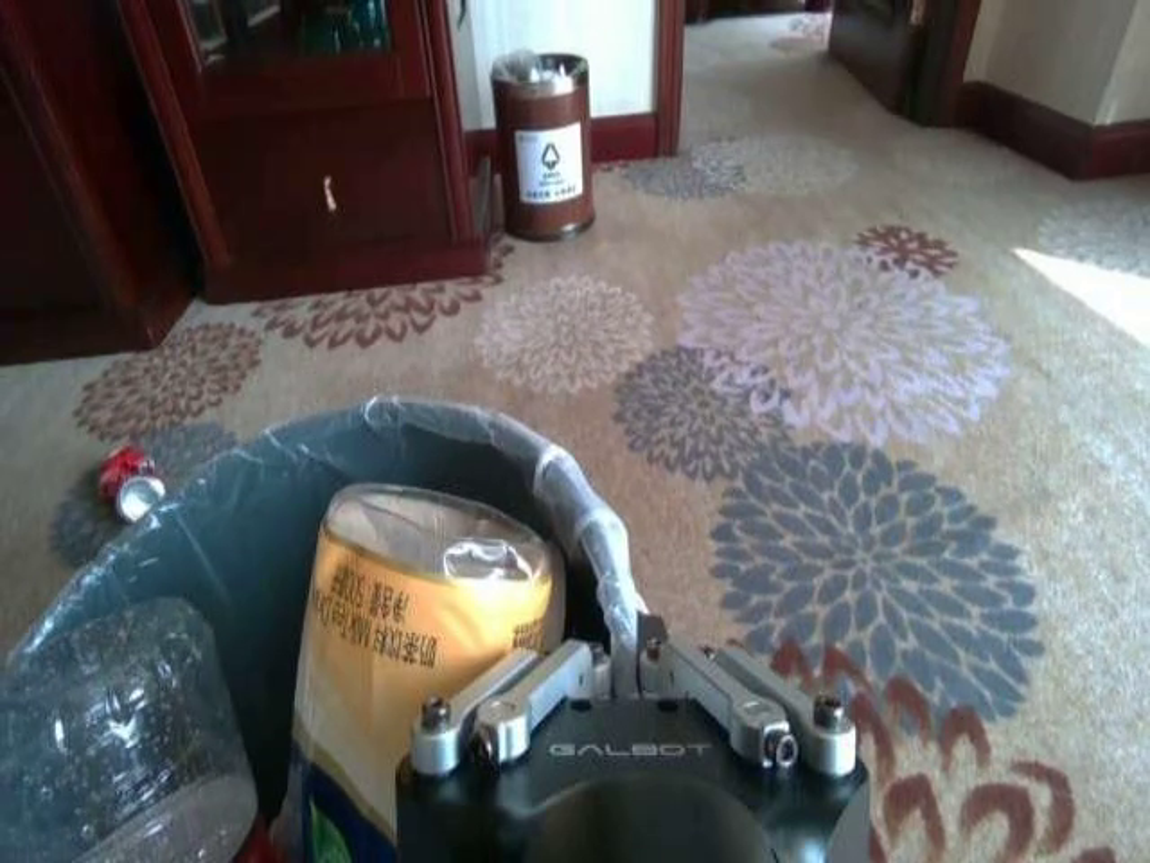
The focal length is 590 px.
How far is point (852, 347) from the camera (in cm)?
100.8
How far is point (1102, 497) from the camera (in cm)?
75.6
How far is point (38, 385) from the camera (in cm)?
106.7
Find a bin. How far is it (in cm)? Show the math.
Location: (541, 115)
Edge pixels: (500, 148), (590, 145)
Apparent span = sqrt((590 - 500)^2 + (148 - 145)^2) = 90 px
True span: about 19.7 cm
Distance from the camera = focal length * true span / apparent span = 590 * 19.7 / 90 = 129.1 cm
